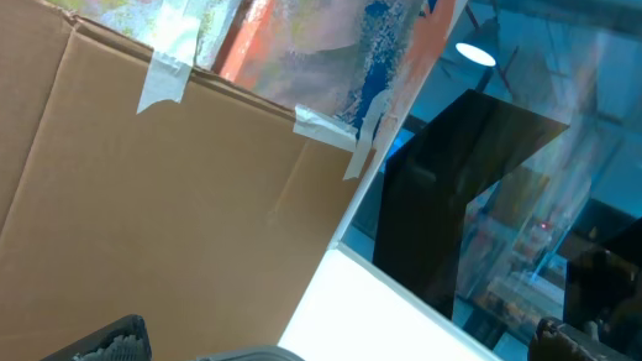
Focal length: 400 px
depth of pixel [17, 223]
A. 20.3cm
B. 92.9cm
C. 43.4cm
C
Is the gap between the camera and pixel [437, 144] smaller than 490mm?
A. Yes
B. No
B
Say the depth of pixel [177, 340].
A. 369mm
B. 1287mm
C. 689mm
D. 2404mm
C
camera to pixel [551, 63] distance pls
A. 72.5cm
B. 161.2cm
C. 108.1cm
A
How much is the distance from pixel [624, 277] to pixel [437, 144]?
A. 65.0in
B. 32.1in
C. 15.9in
C
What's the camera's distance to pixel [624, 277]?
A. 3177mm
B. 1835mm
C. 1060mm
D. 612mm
D
